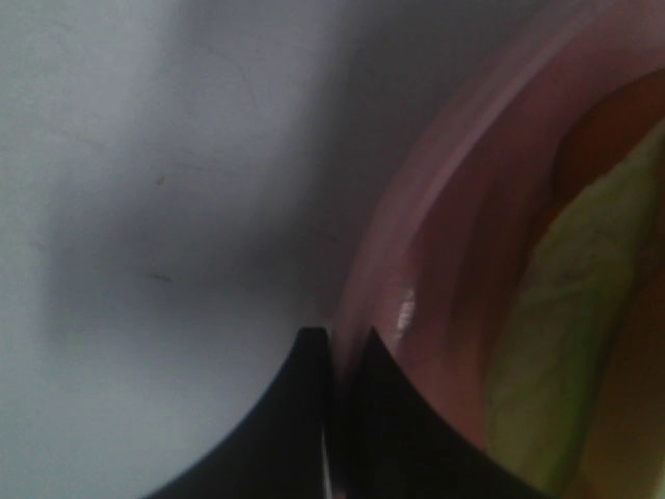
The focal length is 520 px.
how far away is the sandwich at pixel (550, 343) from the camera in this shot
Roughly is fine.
12 cm
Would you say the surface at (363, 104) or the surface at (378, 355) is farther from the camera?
the surface at (363, 104)
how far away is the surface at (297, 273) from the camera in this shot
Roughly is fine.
14 cm
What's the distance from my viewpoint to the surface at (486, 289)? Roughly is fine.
13 cm
